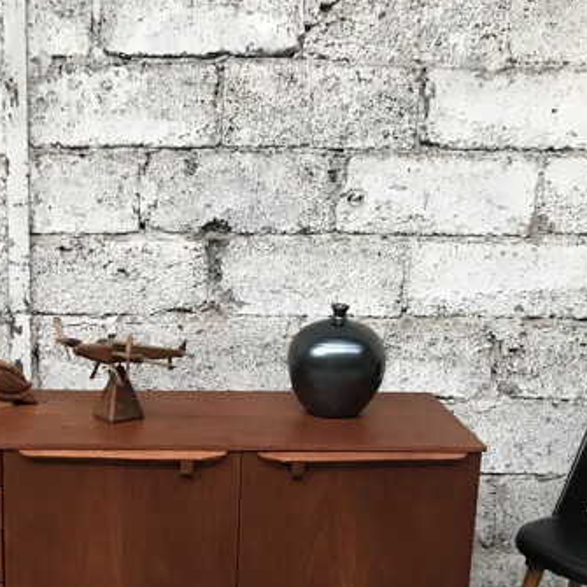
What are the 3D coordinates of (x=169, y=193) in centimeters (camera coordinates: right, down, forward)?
(-34, -27, 306)

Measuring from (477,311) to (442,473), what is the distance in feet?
2.57

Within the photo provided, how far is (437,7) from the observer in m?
3.09

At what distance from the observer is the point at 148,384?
10.1 ft

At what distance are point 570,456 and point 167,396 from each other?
1209 millimetres

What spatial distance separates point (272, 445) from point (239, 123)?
3.20ft

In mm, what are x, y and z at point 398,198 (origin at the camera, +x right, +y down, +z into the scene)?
(277, -250, 3147)

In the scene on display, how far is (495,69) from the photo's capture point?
313 cm

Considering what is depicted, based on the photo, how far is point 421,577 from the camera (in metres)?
2.57

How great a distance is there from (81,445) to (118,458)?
0.29ft

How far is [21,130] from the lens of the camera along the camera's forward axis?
2.97 metres

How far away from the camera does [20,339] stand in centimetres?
305

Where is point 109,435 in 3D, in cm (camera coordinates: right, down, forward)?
(-42, 32, 252)

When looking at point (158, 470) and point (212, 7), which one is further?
point (212, 7)

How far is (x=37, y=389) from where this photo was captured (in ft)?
10.00

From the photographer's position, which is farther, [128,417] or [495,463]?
[495,463]

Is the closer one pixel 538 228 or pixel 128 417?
pixel 128 417

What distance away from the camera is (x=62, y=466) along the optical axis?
2.44 metres

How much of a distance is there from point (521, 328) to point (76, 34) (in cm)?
145

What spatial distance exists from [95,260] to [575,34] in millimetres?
1385

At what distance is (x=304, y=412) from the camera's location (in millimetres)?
2784
